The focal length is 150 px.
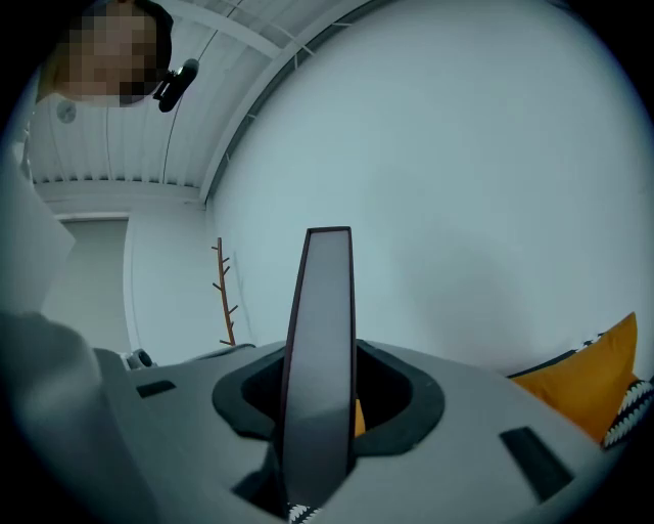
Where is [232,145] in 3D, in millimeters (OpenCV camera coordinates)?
(-1019, -1232, 1256)

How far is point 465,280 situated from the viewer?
1.071 ft

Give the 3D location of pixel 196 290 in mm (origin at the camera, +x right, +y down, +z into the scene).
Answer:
(-1442, 313, 1376)

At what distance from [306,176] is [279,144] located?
0.395 m

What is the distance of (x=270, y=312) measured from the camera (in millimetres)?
889

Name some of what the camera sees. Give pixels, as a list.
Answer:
- book (322,349)

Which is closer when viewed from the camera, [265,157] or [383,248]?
[383,248]

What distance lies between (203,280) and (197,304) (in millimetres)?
275

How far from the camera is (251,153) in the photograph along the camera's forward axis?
101.3cm

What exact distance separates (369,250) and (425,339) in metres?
0.333

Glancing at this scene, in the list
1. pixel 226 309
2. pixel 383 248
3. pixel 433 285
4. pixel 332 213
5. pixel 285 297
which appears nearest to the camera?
pixel 433 285

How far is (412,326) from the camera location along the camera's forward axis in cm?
41.9

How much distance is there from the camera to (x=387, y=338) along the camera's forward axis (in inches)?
18.38

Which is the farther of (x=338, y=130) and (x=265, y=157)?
(x=265, y=157)

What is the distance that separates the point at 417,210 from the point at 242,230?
1.149 m

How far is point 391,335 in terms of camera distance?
0.458m

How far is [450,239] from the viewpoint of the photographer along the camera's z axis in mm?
348

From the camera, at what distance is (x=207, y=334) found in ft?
4.255
